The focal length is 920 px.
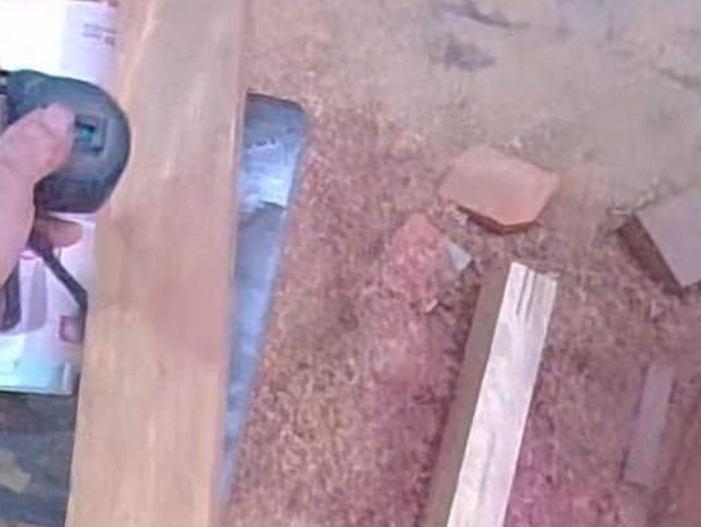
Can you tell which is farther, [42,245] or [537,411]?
[537,411]

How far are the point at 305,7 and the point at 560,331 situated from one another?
652 millimetres

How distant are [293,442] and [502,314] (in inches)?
13.19

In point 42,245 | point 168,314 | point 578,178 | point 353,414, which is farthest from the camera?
point 578,178

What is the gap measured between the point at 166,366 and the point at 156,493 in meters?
0.069

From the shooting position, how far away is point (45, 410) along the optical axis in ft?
1.833

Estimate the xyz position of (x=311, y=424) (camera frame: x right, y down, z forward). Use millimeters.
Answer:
(-53, 218, 1234)

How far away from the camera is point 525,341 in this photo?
1.273m

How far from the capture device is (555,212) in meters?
1.432

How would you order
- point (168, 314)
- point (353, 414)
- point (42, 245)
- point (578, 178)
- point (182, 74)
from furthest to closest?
1. point (578, 178)
2. point (353, 414)
3. point (182, 74)
4. point (168, 314)
5. point (42, 245)

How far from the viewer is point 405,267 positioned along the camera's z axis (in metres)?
1.344

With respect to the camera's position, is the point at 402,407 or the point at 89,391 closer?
the point at 89,391

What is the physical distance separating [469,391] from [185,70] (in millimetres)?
780

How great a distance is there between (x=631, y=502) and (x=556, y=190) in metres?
0.471

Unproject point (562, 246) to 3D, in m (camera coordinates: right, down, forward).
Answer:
(0.312, -0.022, 1.404)

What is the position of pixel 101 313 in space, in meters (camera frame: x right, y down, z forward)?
(-0.139, 0.027, 0.503)

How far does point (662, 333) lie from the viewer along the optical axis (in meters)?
1.353

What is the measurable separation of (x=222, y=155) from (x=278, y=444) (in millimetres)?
746

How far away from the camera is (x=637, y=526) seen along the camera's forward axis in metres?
1.288

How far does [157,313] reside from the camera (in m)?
0.508

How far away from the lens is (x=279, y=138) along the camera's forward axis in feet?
2.067

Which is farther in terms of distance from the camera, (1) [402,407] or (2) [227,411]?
(1) [402,407]

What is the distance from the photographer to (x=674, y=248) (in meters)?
1.412
